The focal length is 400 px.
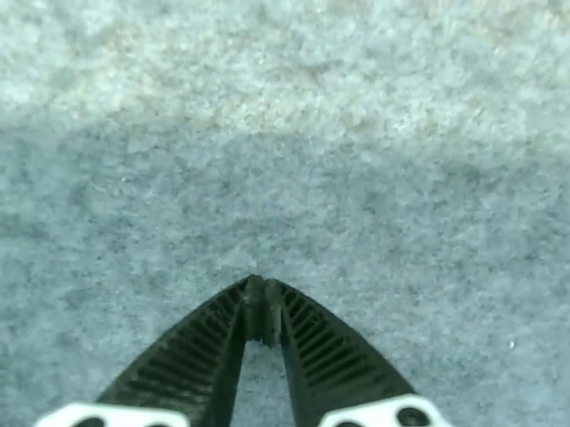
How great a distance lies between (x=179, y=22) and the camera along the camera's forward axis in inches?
4.41

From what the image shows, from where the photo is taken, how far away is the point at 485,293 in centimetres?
12.5

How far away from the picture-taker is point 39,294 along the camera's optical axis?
12.5 cm

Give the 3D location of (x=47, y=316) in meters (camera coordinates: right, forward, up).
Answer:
(-0.078, 0.126, -0.032)

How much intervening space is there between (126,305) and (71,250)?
24 mm

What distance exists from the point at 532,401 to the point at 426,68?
11.2 cm

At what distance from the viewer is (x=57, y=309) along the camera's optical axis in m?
0.126

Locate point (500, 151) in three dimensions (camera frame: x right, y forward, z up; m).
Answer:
(0.060, 0.118, 0.018)

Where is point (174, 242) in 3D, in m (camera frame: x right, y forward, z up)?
(-0.037, 0.122, -0.009)

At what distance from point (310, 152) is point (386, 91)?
0.091 feet

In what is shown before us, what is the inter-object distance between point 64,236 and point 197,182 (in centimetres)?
4.4

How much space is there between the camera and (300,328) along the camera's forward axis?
10.0 centimetres

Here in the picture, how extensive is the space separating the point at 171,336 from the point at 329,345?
37 millimetres

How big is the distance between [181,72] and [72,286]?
0.073m

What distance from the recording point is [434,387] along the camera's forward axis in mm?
131

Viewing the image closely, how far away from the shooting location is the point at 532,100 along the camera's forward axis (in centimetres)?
11.5

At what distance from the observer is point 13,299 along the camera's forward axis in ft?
0.410

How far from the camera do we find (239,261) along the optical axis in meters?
0.123
